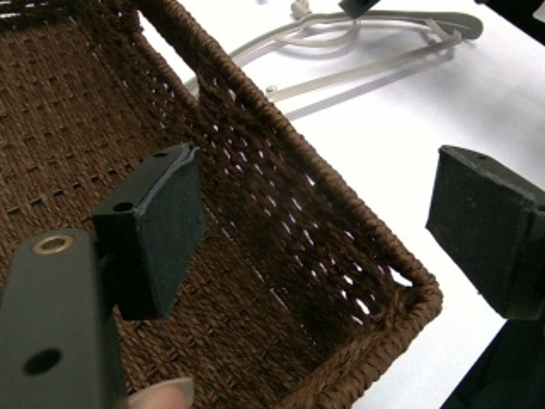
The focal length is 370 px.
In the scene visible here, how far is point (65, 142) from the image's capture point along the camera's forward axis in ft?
0.88

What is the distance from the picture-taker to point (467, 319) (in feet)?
0.83

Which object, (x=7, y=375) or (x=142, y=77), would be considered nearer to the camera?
(x=7, y=375)

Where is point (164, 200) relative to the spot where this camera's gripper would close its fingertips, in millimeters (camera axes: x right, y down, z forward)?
(-37, 4, -17)

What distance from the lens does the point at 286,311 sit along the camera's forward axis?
229 mm

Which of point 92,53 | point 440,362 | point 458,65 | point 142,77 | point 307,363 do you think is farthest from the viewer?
point 458,65

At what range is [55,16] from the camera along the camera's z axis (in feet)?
1.10

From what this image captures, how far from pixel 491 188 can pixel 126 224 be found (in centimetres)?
8.4

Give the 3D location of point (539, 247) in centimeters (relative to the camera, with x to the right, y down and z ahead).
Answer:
(5.8, 0.9, 7.6)

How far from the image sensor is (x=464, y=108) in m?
0.39

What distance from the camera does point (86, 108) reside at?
0.29 m

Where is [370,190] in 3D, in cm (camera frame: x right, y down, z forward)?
(8.1, -1.2, 30.2)

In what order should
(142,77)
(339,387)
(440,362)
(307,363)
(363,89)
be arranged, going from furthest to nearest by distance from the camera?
(363,89), (142,77), (440,362), (307,363), (339,387)

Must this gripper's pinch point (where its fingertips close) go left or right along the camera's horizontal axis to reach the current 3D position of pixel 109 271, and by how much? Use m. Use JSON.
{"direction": "left", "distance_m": 0.046}

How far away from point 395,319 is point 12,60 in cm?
33.7

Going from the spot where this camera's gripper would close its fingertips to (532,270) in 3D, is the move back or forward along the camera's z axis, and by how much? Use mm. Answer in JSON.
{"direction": "back", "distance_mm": 29}

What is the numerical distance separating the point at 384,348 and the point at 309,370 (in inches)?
4.56

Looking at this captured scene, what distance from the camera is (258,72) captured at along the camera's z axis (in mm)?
354

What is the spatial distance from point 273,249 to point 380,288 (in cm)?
7.9

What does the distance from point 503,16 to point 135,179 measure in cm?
65.8

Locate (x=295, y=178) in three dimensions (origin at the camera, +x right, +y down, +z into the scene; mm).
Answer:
(10, -11, 158)

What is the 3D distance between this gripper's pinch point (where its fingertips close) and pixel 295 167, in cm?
5.0

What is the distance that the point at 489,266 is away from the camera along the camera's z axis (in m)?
0.09

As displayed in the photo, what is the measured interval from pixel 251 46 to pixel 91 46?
0.14 m

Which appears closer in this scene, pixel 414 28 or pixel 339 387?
pixel 339 387

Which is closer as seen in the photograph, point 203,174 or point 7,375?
point 7,375

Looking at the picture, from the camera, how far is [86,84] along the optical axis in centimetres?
30.1
